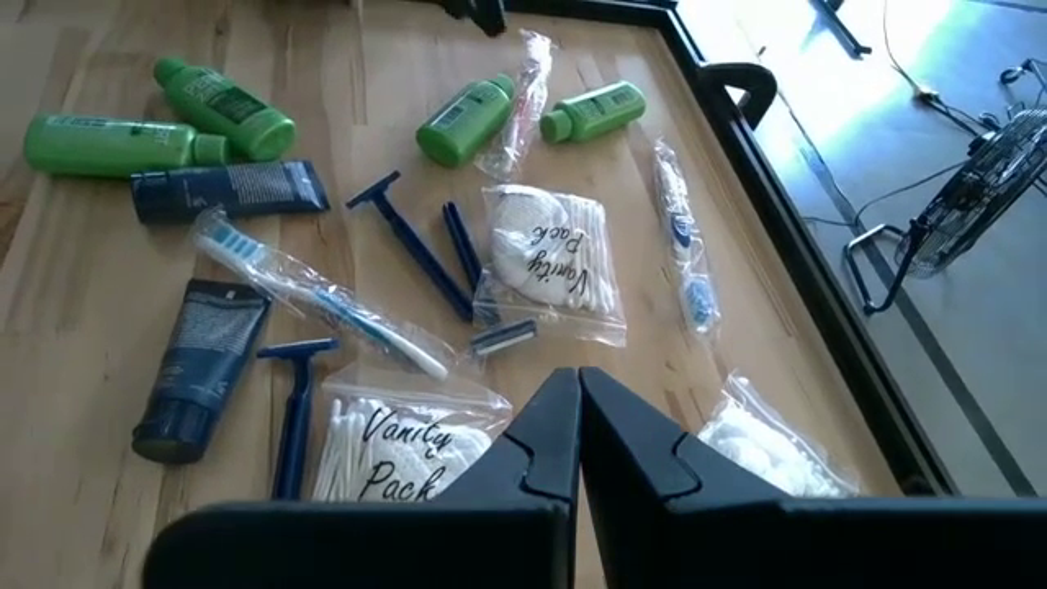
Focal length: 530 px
Tell me how wide the navy tube near (x=231, y=190) is. I need it in inches.
Answer: 1.3 inches
what is distance of the dark tube near (x=202, y=364) to the camera
I need it in inches.
Answer: 10.0 inches
what is distance of the navy tube near (x=231, y=190) to the camera
I need it in inches.
Answer: 12.3 inches
